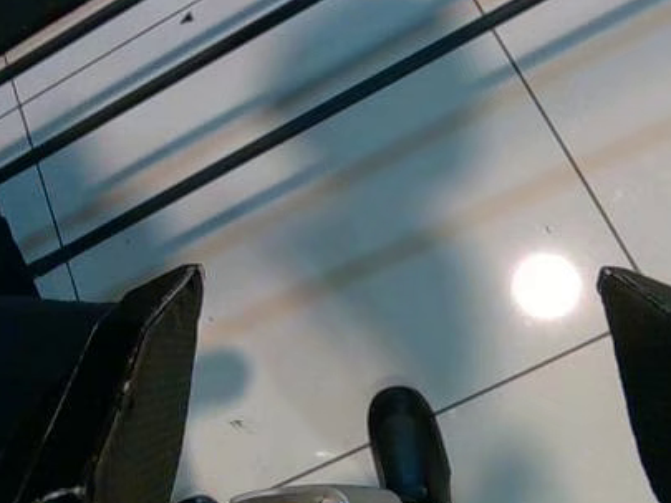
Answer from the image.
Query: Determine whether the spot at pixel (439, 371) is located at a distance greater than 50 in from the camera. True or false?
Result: false
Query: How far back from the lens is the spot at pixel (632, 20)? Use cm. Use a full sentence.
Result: Seen from the camera, the spot at pixel (632, 20) lies at a depth of 66.2 cm.
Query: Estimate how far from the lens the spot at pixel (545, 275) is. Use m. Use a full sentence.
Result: The camera is separated from the spot at pixel (545, 275) by 0.654 m.
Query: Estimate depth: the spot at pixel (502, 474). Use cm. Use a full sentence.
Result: From the lens, the spot at pixel (502, 474) is about 64.1 cm away.
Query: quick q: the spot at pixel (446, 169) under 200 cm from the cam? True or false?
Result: true
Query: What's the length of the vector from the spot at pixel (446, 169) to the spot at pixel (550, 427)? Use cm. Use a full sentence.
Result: Taking depth into account, the spot at pixel (446, 169) and the spot at pixel (550, 427) are 27.0 cm apart.
